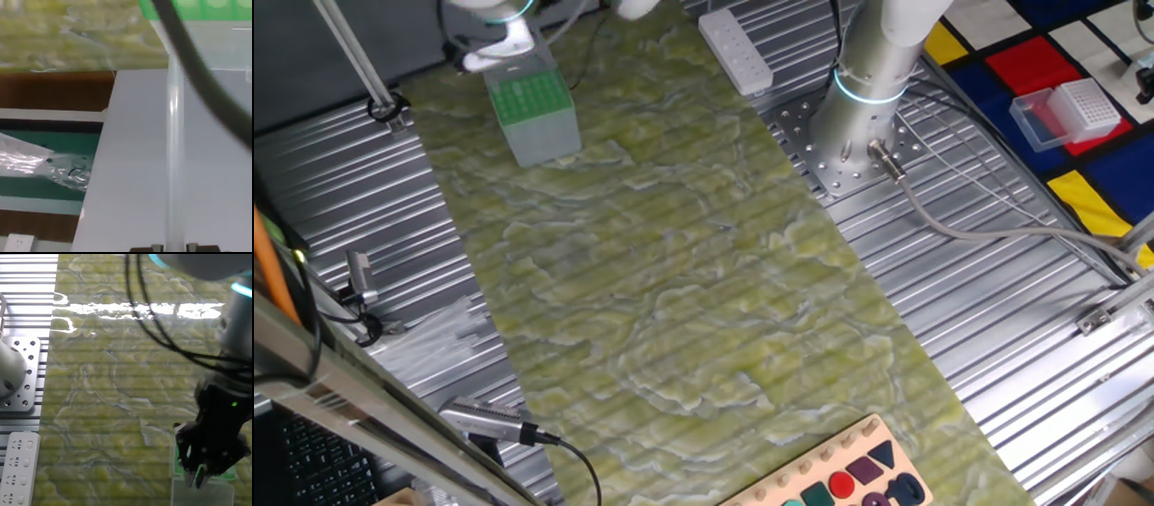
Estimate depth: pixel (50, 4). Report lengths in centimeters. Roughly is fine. about 49 centimeters
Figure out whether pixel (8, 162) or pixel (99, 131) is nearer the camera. pixel (99, 131)
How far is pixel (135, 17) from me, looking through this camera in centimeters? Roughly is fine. about 48 centimeters
